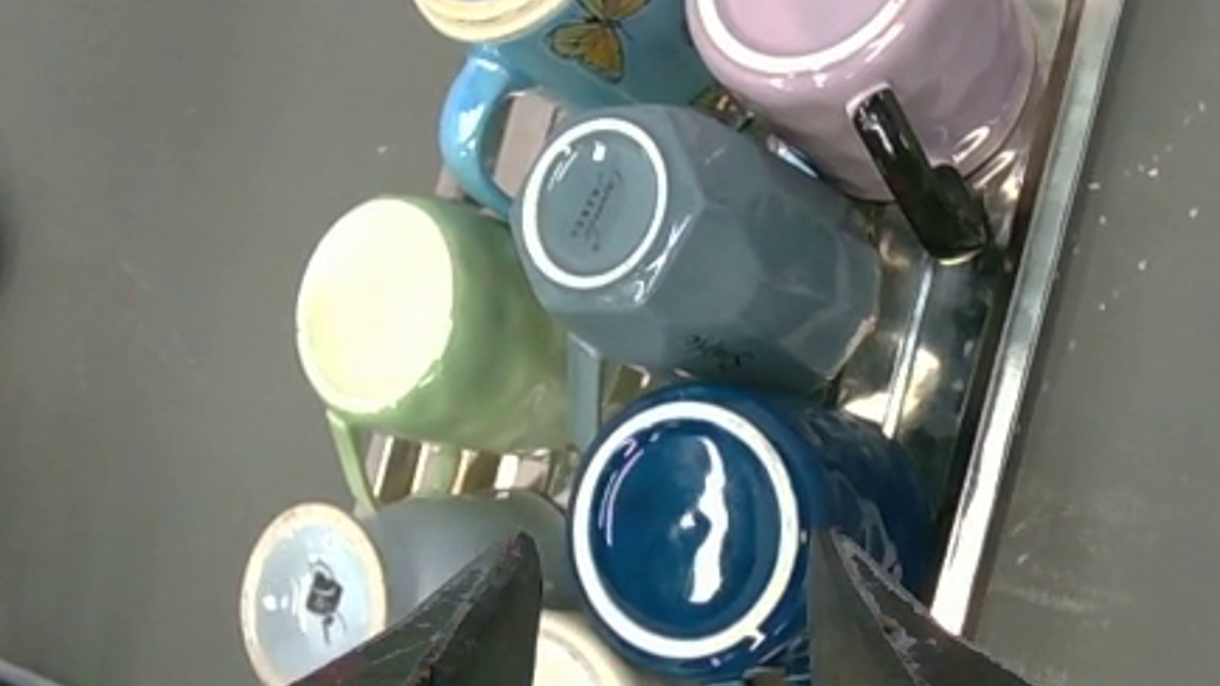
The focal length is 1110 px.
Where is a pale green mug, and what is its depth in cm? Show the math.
Pixel: (428, 341)
Endpoints: (386, 198), (464, 448)
Size in the image = √((464 − 386)² + (448 − 198)²) = 262 px
Physical size ≈ 8.7 cm
Depth = focal length × physical size / size in the image = 1110 × 8.7 / 262 = 36.9 cm
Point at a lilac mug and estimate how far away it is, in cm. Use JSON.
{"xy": [915, 26], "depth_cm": 29.1}
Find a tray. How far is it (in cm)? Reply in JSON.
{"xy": [940, 372], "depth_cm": 36.0}
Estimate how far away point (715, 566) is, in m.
0.296
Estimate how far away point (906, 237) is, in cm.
37.1
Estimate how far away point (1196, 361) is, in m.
0.323
